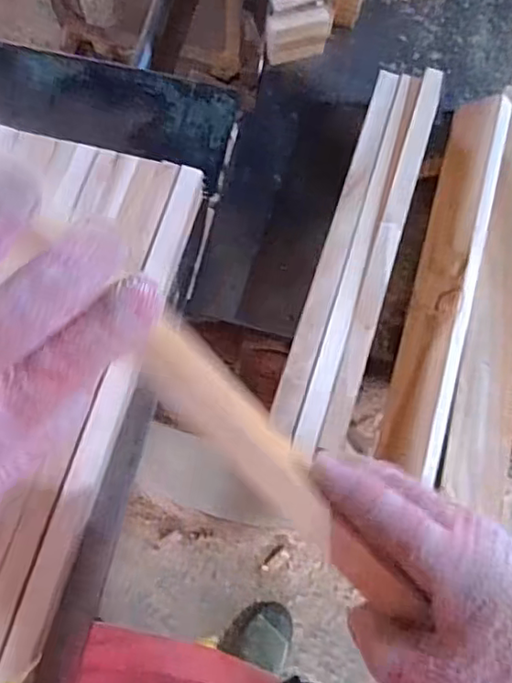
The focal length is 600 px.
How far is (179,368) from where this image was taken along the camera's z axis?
0.322 m

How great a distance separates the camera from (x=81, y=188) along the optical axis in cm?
51.7

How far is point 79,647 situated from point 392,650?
28.7 cm

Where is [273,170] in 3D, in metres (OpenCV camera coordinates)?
(0.017, -0.168, 0.583)

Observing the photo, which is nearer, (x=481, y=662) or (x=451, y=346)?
(x=481, y=662)

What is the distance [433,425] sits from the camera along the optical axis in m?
0.490

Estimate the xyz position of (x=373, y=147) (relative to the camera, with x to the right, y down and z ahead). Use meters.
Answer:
(0.107, -0.177, 0.542)

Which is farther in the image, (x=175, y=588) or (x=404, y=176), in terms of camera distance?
(x=175, y=588)

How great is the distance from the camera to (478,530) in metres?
0.296

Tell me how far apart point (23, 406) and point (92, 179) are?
0.348 meters

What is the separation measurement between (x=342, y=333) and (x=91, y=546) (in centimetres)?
26.5

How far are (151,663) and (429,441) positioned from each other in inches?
16.51

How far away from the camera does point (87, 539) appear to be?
493 millimetres

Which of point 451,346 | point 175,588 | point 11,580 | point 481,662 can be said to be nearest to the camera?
point 481,662

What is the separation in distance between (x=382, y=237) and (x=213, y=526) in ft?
3.080

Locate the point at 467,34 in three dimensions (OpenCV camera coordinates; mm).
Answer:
(231, -335, 643)

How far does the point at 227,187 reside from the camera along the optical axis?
0.578 metres

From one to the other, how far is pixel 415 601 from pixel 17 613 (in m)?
0.285

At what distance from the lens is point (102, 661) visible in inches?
25.78

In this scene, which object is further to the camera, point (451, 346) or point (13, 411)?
point (451, 346)

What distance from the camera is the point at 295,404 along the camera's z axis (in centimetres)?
48.3

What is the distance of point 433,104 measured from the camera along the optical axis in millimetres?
547

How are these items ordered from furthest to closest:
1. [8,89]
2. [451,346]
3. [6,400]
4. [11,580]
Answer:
[8,89] → [451,346] → [11,580] → [6,400]
